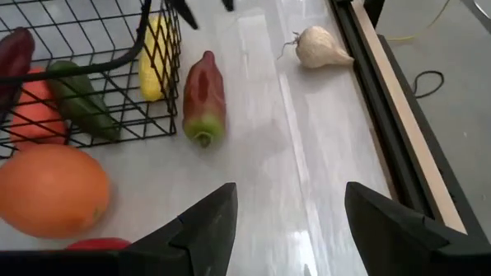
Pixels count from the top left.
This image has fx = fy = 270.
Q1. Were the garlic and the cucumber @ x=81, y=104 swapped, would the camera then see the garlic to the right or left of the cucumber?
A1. Left

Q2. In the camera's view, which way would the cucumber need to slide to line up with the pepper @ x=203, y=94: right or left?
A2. Right

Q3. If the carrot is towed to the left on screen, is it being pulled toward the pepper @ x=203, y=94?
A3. No

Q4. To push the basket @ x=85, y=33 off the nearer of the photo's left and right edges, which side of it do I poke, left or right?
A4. Right

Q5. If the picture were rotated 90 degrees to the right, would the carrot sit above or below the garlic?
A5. Above

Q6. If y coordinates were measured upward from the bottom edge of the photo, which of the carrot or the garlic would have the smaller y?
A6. The carrot

